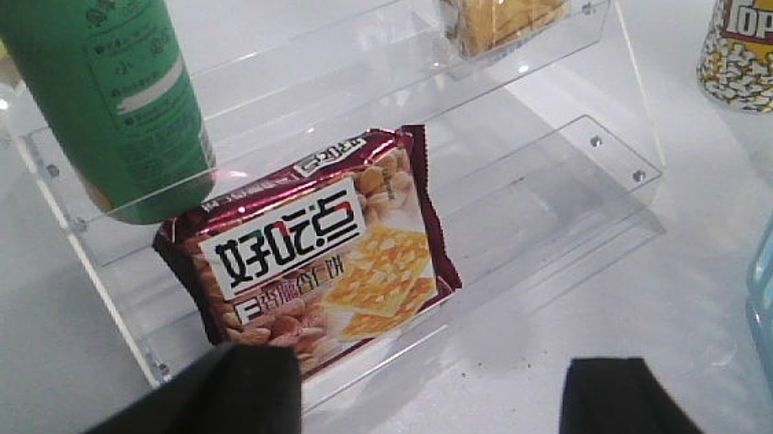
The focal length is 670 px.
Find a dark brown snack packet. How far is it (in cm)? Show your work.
Pixel: (317, 257)
Edges: (201, 312), (434, 208)
Size in the image = √((434 − 201)² + (312 − 208)²) = 255 px
Real size ≈ 13.6 cm
Depth = focal length × real size / size in the image = 670 × 13.6 / 255 = 35.7 cm
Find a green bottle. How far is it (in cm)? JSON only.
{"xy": [87, 32], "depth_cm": 26.4}
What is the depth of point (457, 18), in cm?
40.4
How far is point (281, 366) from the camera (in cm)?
10.7
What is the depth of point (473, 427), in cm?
38.5
